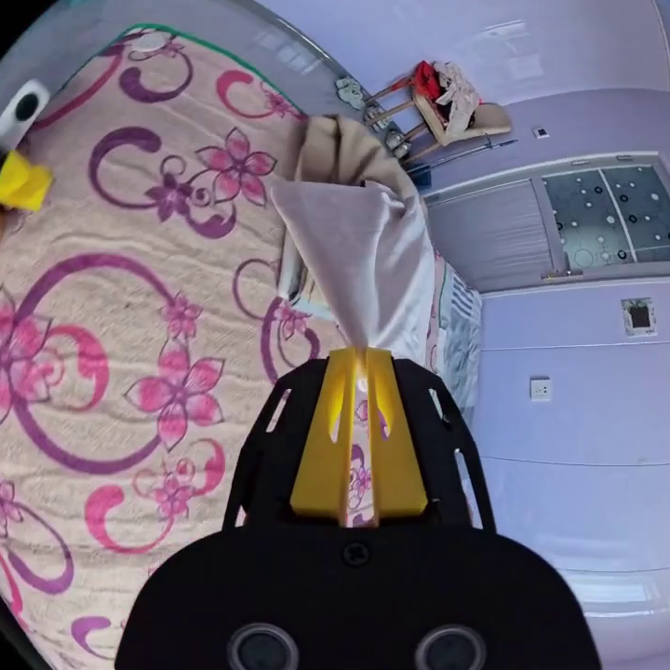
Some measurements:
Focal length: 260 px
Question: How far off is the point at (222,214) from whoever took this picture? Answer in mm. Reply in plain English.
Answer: The point at (222,214) lies at roughly 345 mm from the camera.

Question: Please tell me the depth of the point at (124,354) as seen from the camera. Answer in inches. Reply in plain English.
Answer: The depth of the point at (124,354) is 9.8 in.

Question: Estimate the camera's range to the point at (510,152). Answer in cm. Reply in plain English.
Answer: Measured from the camera, the point at (510,152) is 127.4 cm away.

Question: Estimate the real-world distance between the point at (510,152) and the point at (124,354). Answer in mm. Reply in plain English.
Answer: The point at (510,152) and the point at (124,354) sit about 2136 mm from each other.

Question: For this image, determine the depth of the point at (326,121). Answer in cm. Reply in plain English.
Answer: The camera sees the point at (326,121) at a depth of 37.1 cm.

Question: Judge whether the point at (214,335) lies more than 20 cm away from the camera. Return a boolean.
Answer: true

